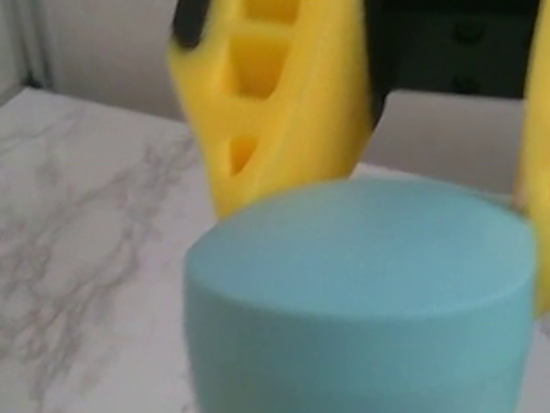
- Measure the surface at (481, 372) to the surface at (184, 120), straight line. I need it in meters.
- 0.810 meters
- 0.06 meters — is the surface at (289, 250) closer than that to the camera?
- No
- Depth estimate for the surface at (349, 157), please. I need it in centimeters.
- 14.0 centimeters
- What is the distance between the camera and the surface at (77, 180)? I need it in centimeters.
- 68.5 centimeters
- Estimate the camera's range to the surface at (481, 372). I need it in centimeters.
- 6.4 centimeters
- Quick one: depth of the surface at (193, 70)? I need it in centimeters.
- 11.4 centimeters
